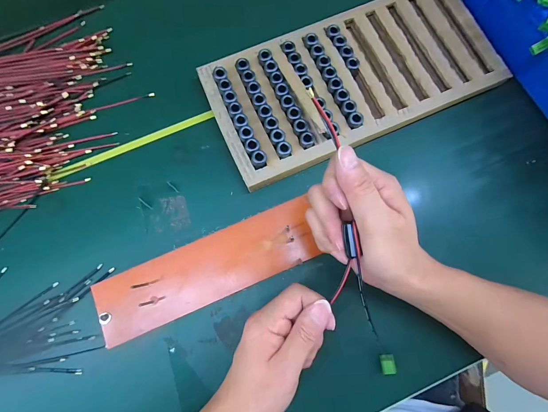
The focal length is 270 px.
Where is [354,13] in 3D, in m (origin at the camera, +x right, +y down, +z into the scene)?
(0.109, -0.260, 0.368)

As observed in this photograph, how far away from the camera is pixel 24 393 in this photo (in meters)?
0.29

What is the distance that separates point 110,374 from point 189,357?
0.286 feet

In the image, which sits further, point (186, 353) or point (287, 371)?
point (186, 353)

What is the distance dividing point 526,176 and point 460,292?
22.1 centimetres

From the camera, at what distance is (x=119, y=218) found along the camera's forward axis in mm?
329

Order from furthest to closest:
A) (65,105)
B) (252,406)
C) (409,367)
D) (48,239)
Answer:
(65,105) → (48,239) → (409,367) → (252,406)

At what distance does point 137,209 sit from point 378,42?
375 mm

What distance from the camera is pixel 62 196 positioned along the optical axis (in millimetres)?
336

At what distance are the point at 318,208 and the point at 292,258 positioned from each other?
9.2 centimetres

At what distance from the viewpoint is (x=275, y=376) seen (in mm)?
210

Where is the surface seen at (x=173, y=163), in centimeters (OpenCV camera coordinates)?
(-12.8, -5.4, 34.7)

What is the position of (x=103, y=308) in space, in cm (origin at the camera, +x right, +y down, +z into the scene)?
(-18.7, 11.2, 29.7)

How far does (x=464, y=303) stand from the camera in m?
0.24

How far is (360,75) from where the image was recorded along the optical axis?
0.34 m

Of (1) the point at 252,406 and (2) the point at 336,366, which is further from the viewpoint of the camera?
(2) the point at 336,366

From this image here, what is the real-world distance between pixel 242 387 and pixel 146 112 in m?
0.34

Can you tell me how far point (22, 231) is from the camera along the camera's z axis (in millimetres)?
330

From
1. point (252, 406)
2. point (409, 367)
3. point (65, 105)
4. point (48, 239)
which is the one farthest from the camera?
point (65, 105)

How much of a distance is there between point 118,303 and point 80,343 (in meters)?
0.06

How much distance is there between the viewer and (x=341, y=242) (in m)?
0.22

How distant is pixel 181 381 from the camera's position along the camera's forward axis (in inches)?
11.50
